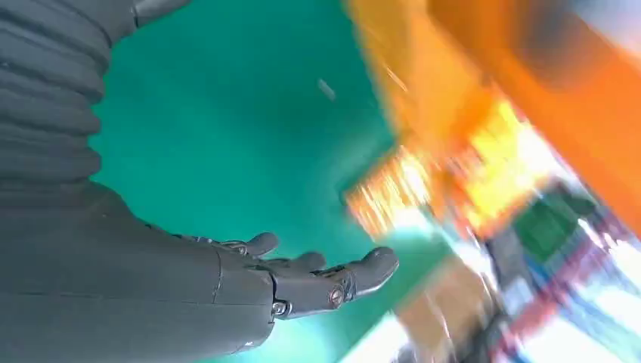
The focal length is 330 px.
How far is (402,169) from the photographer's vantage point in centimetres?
43.9

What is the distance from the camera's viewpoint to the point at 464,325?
0.702 m

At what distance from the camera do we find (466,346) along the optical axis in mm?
693

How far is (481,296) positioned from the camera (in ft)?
2.349

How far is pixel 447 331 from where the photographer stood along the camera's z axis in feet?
2.294

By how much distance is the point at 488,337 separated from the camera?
0.693 meters

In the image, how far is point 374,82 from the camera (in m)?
0.328

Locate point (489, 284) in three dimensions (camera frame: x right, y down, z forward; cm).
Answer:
(37.5, 22.4, 72.2)

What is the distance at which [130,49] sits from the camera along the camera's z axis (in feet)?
0.644

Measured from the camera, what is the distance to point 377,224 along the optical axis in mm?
489
